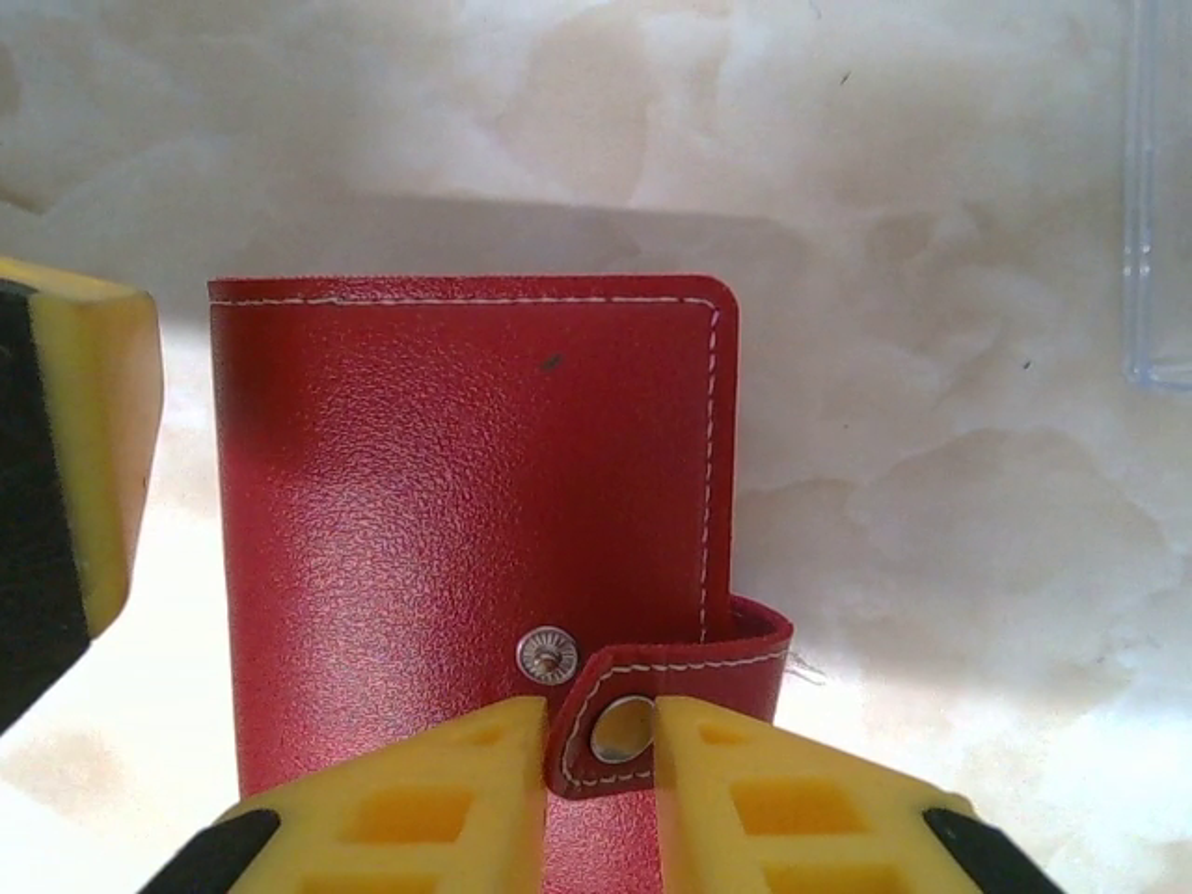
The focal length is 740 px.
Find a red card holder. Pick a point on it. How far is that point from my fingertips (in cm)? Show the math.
Where the fingertips would meet: at (601, 731), depth ≈ 9.3 cm
Red card holder: at (477, 466), depth ≈ 9.4 cm
Forward = object depth - fingertip depth = 9.4 - 9.3 = 0.1 cm
Right of the fingertips ≈ -1.6 cm
Down from the fingertips ≈ -3.4 cm
Straight-line distance = √(forward² + right² + down²) = √(0.1² + (-1.6)² + (-3.4)²) = 3.8 cm
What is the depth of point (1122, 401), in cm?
10.7
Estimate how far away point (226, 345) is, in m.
0.095
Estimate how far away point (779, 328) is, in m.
0.109
